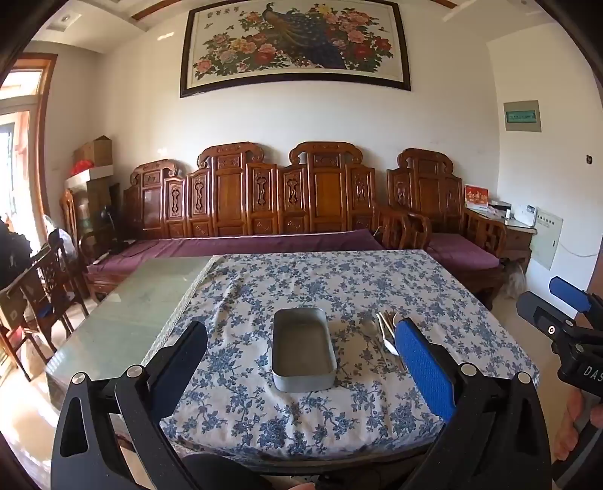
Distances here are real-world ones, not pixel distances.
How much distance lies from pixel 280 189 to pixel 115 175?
162.6cm

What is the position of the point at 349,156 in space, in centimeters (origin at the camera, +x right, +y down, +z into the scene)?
(34.2, -71.3, 152.6)

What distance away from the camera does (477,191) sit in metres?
1.51

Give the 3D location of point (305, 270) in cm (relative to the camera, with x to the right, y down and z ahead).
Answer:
(1.6, 5.3, 85.7)

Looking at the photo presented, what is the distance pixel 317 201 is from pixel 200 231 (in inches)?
35.36

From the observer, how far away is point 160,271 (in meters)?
0.86

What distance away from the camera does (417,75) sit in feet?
4.14

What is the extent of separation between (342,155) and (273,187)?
0.54 metres

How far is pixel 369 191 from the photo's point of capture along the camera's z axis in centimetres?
157.1

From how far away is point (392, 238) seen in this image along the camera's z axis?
125.0 centimetres

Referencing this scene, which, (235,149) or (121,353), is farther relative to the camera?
(235,149)

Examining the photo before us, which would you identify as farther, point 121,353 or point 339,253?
point 339,253

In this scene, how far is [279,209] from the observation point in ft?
5.25

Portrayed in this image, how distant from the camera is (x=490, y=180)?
60.59 inches

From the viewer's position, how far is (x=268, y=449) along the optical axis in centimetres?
27.8

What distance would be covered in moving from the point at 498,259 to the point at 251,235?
169.4 cm

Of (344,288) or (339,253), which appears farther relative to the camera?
(339,253)

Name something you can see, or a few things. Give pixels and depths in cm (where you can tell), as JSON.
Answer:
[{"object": "blue floral tablecloth", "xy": [294, 287], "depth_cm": 75.1}, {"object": "carved wooden sofa", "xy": [264, 204], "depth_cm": 159.6}, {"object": "glass-topped table", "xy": [143, 302]}, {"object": "grey metal tin", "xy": [303, 349], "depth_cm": 49.7}]
